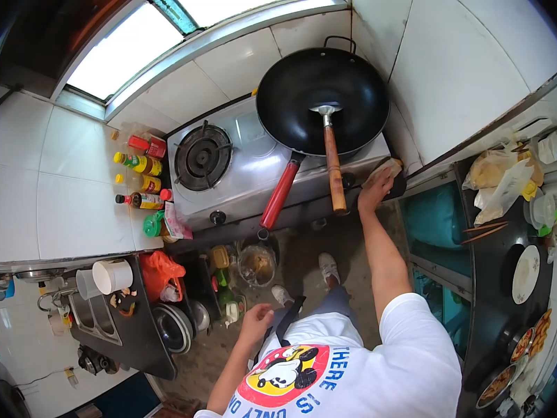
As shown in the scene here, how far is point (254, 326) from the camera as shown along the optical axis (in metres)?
0.443

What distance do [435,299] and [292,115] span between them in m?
1.251

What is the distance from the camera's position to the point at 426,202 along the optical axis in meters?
0.806

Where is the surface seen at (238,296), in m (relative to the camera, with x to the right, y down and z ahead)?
(-0.269, 0.592, 1.346)

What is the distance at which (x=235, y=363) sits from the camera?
0.370 m

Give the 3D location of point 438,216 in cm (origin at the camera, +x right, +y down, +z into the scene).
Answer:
(66.9, 2.9, 70.8)

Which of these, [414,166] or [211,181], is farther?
[211,181]

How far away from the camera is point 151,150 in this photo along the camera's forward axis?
728 millimetres

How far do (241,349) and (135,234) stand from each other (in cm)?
57.1

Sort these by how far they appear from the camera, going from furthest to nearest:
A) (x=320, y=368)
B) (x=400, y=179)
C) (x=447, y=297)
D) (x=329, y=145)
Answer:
(x=447, y=297) → (x=400, y=179) → (x=329, y=145) → (x=320, y=368)

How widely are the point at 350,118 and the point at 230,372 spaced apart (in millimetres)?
674

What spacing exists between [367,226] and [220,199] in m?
0.451

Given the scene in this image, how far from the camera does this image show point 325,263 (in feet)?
3.983

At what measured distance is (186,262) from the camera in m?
1.099

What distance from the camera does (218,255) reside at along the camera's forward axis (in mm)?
1249

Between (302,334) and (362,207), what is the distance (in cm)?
34.5

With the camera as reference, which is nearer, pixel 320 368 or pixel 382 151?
pixel 320 368

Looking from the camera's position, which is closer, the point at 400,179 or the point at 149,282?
the point at 400,179

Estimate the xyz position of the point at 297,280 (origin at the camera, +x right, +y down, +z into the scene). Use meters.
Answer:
(0.121, 0.461, 1.320)

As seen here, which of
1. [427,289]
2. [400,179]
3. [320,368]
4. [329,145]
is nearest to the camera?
[320,368]

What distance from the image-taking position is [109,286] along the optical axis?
53.3 cm

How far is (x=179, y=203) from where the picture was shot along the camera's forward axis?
2.348 feet

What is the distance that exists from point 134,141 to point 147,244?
39.6 cm
